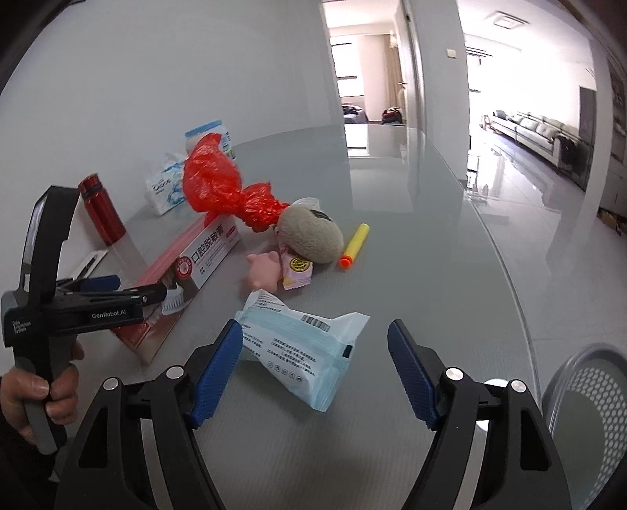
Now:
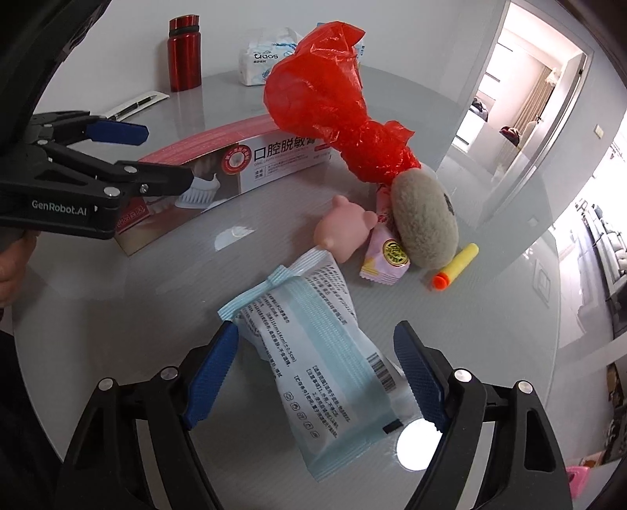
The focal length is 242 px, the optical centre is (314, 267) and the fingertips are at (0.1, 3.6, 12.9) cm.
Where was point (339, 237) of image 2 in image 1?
[262, 277]
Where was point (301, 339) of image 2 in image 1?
[260, 330]
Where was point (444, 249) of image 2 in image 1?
[327, 241]
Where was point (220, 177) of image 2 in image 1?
[180, 284]
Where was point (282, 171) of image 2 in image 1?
[215, 262]
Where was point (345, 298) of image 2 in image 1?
[276, 301]
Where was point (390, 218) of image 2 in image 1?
[287, 247]
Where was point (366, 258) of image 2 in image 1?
[284, 277]
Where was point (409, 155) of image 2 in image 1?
[281, 201]
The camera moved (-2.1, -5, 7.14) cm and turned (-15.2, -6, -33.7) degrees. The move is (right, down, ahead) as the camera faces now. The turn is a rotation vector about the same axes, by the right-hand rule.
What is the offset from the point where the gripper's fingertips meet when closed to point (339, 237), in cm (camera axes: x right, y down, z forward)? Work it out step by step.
Match in image 1: (262, 277)
Lens distortion: small
Corrected for the turn = (262, 277) rotated by (15.2, 6, 33.7) degrees = (307, 192)
Shift in y = 192 - 237 = -45 px
Pixels from centre = 192 - 267 = -75 px
Depth = (focal length * move down - pixels from centre * move ahead) / shift = (242 * (-5) - (-75) * 7.14) / (-45) = (-1210 - (-535.5)) / (-45) = -674.5 / (-45) = 15.0 cm
Right of the camera = (x - centre x) * depth / focal length = (339 - 314) * 15.0 / 242 = 1.5 cm
Down from the camera = (y - centre y) * depth / focal length = (237 - 267) * 15.0 / 242 = -1.9 cm
From the fingertips = (right, down, depth) - fingertips = (1.5, -1.9, 15.0) - (0.1, 3.6, 12.9) = (1.4, -5.5, 2.1) cm
Between the fingers? no
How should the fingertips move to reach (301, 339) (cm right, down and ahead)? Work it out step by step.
Match in image 1: (260, 330)
Lens distortion: small
Corrected for the turn = (260, 330) rotated by (15.2, 6, 33.7) degrees = (279, 236)
Shift in y = 236 - 339 = -103 px
Pixels from centre = 236 - 267 = -31 px
Depth = (focal length * move down - pixels from centre * move ahead) / shift = (242 * (-5) - (-31) * 7.14) / (-103) = (-1210 - (-221.34)) / (-103) = -988.66 / (-103) = 9.6 cm
Right of the camera = (x - centre x) * depth / focal length = (301 - 314) * 9.6 / 242 = -0.5 cm
Down from the camera = (y - centre y) * depth / focal length = (339 - 267) * 9.6 / 242 = 2.9 cm
From the fingertips = (right, down, depth) - fingertips = (-0.5, 2.9, 9.6) - (0.1, 3.6, 12.9) = (-0.6, -0.7, -3.3) cm
Between the fingers? maybe
